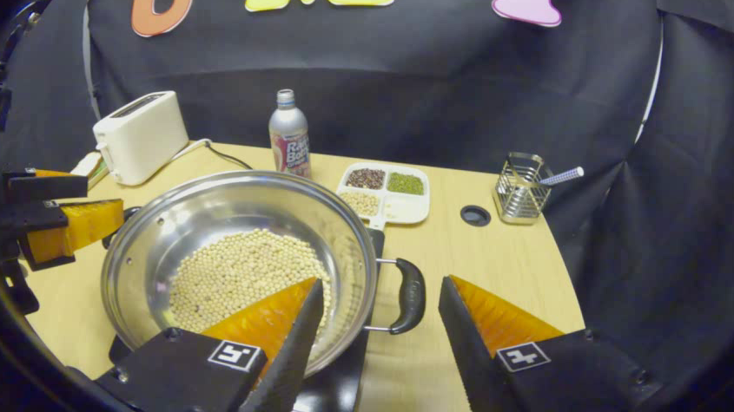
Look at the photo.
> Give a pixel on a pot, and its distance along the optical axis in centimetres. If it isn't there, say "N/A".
(239, 264), 28.7 centimetres
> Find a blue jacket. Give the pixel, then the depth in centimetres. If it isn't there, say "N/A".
N/A
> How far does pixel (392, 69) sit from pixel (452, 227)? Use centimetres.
about 39.3 centimetres
